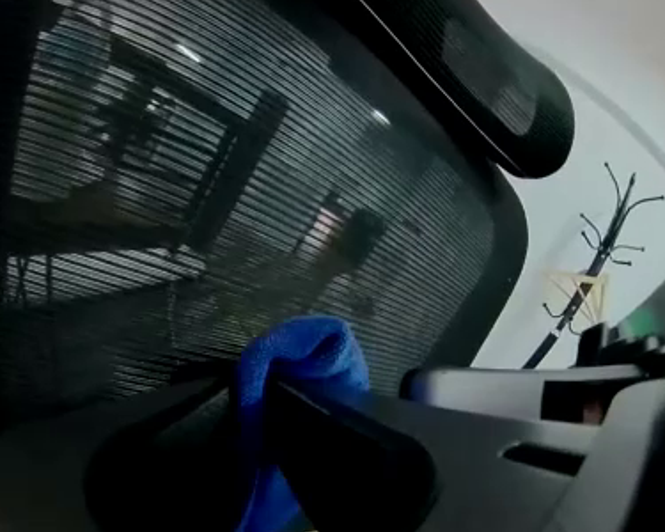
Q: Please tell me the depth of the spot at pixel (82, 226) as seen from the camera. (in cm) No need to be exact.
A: 8 cm
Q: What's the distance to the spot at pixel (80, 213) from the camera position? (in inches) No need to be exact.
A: 3 in
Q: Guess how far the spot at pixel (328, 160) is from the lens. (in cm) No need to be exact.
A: 16 cm
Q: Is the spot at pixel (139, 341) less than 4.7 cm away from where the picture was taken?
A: no
